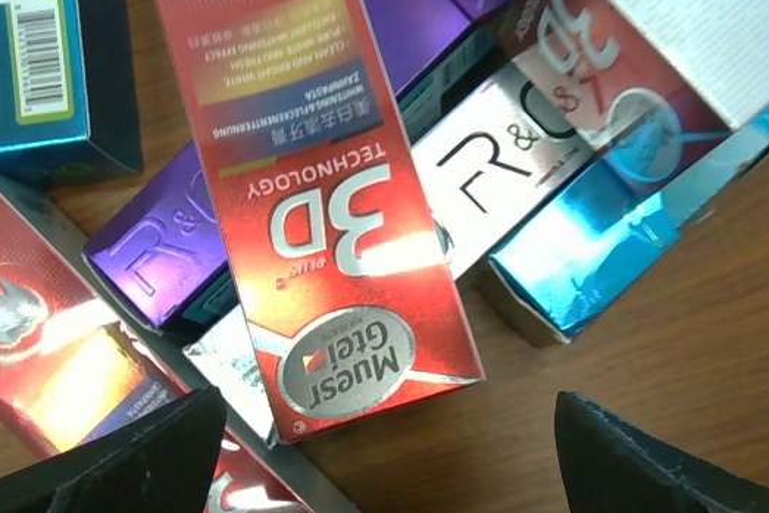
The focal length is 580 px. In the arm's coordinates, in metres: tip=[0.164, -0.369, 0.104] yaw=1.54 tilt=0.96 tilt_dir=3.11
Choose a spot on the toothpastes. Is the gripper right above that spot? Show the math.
Toothpastes: at (337, 241)
Where the gripper would land: (386, 412)
Error right in the image ≈ -0.012 m
Error up in the image ≈ 0.046 m
Image right, in the arm's axes = (cos(yaw), sin(yaw)) = (cos(1.54), sin(1.54)) = (0.031, 1.000)
Image up, in the arm's axes = (-sin(yaw), cos(yaw)) = (-1.000, 0.031)
Move = error right * image right + error up * image up = -0.012 * (0.031, 1.000) + 0.046 * (-1.000, 0.031) = (-0.046, -0.011) m
Goal = tip + move = (0.164, -0.369) + (-0.046, -0.011) = (0.118, -0.380) m
Length of the move = sqrt((-0.046)^2 + (-0.011)^2) = 0.047 m
Lined up (within 0.02 m)? 0.047 >= 0.02, so no
